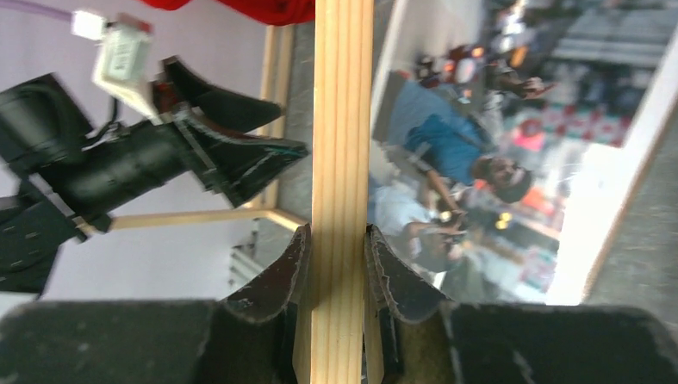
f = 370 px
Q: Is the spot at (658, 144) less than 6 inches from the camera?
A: nope
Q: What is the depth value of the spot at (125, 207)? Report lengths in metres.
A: 0.63 metres from the camera.
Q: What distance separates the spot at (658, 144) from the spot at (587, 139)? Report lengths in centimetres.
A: I'd say 5 centimetres.
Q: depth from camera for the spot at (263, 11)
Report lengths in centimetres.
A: I'd estimate 50 centimetres.
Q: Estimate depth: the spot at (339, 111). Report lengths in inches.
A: Approximately 5 inches.
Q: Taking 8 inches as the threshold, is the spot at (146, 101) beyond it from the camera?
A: yep
